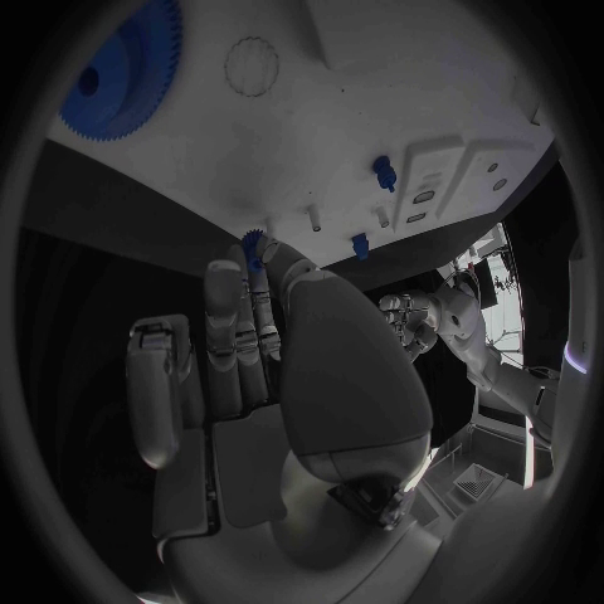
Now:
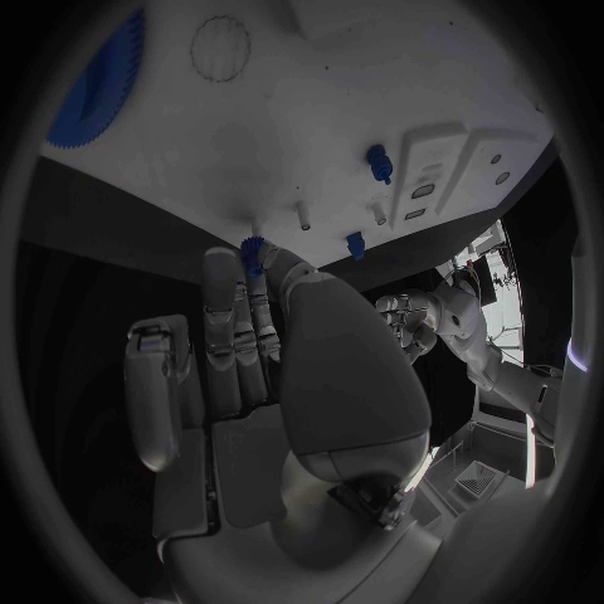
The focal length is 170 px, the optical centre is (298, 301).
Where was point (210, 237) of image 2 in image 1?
[226, 235]
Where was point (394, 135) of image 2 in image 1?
[398, 147]
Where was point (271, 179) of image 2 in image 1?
[286, 184]
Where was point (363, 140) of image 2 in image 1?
[370, 152]
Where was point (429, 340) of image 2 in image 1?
[430, 339]
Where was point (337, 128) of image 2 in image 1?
[348, 142]
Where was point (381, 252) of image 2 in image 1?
[384, 252]
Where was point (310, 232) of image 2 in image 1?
[319, 233]
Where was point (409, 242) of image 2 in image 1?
[411, 243]
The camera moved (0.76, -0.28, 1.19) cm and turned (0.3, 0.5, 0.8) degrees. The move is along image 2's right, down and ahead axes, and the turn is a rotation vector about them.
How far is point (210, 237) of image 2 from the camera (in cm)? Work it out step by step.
Match in image 1: (226, 235)
Lens distortion: too large to triangulate
Depth by eye ≈ 13.2 cm
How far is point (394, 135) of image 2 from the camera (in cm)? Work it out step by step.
Match in image 1: (398, 147)
Lens distortion: too large to triangulate
Depth by eye ≈ 7.8 cm
